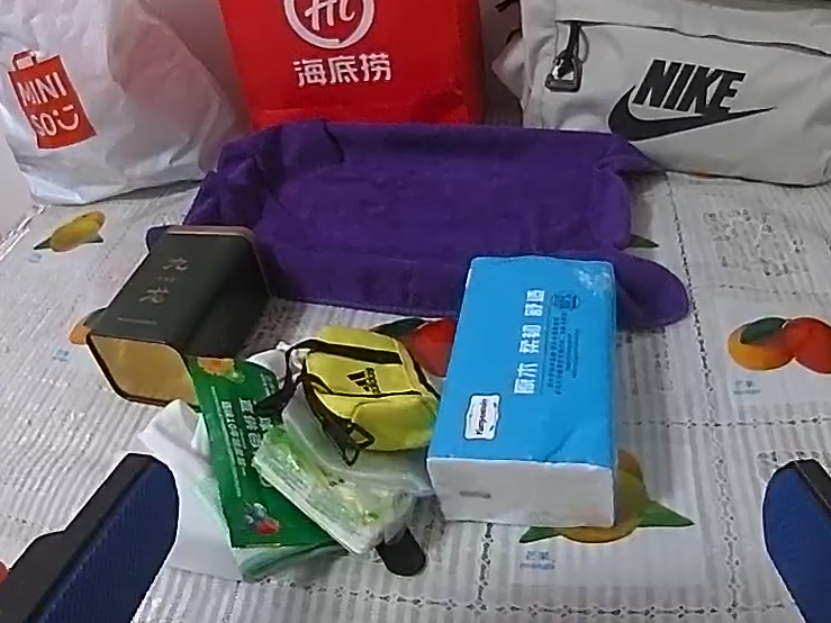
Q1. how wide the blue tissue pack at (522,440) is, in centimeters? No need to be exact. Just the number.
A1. 9

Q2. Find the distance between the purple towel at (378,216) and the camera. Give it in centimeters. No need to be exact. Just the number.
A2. 57

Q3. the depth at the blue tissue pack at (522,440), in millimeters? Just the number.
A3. 313

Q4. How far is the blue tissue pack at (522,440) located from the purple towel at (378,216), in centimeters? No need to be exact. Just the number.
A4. 30

